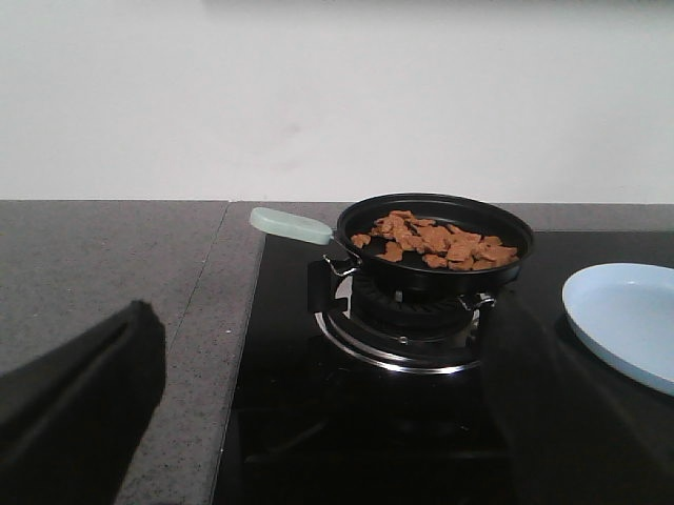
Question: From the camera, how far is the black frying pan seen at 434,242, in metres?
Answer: Roughly 0.446 metres

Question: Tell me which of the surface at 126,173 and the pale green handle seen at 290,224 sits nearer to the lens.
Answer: The pale green handle seen at 290,224

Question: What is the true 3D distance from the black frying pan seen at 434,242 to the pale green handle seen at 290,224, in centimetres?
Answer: Roughly 13.7 centimetres

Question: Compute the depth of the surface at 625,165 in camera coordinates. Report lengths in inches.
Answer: Roughly 28.2 inches

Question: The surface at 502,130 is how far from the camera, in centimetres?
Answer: Roughly 68.5 centimetres

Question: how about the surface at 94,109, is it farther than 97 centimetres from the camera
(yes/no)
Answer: No

